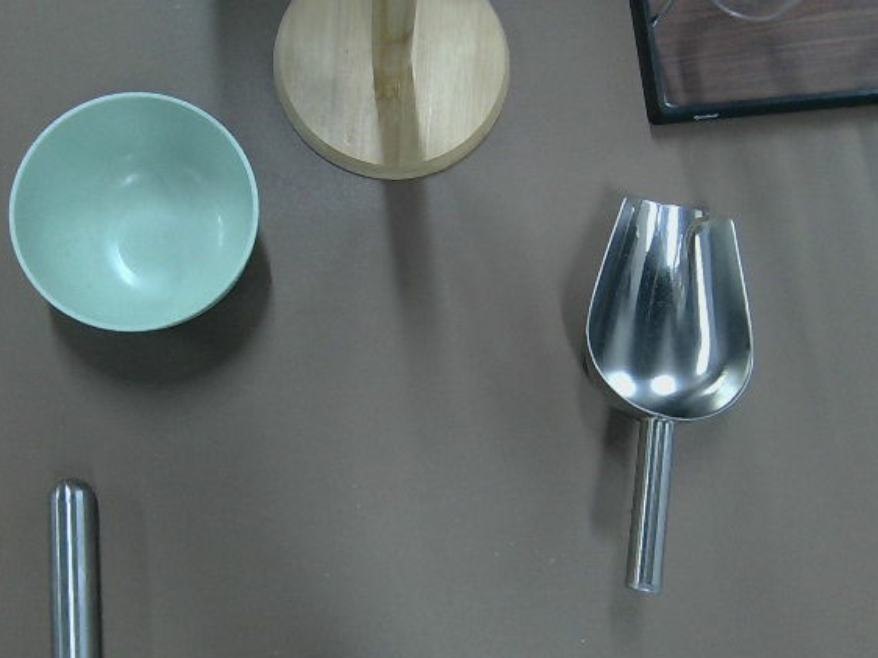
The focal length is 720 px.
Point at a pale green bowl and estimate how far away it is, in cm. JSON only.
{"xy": [136, 210], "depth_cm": 44.3}
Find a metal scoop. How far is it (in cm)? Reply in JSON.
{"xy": [667, 321], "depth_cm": 43.2}
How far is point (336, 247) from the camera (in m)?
0.453
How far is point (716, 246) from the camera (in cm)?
43.6
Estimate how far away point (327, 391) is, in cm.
44.3
